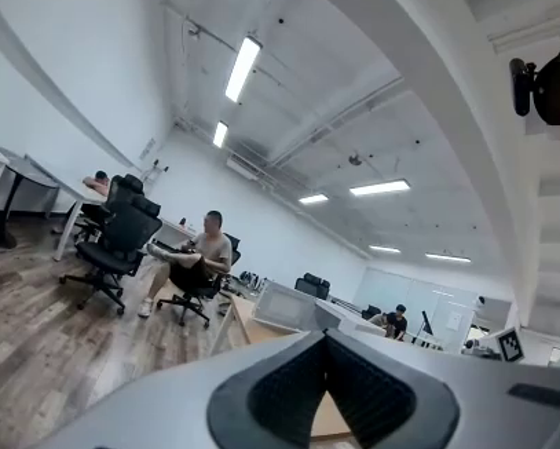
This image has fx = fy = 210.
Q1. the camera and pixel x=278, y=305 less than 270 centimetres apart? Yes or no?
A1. yes

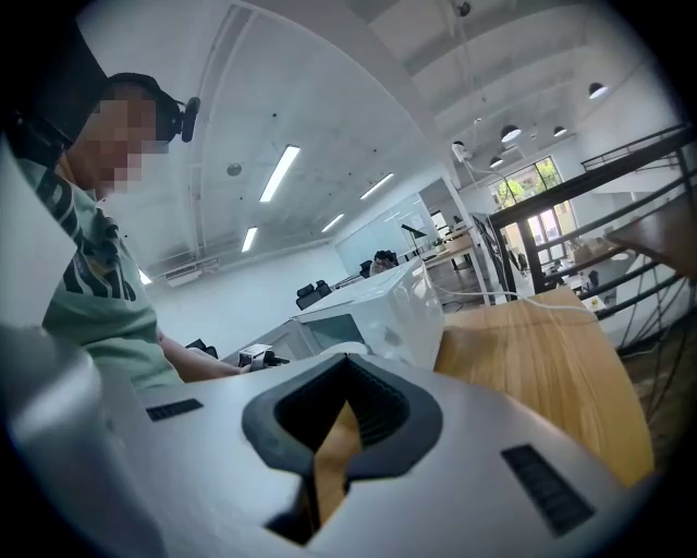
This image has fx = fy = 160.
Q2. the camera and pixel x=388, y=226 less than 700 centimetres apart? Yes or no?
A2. yes

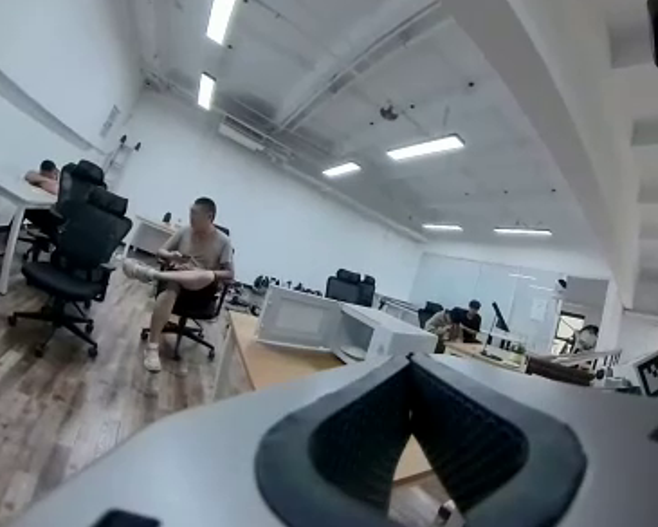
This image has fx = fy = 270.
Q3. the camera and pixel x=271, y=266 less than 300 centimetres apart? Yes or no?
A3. no

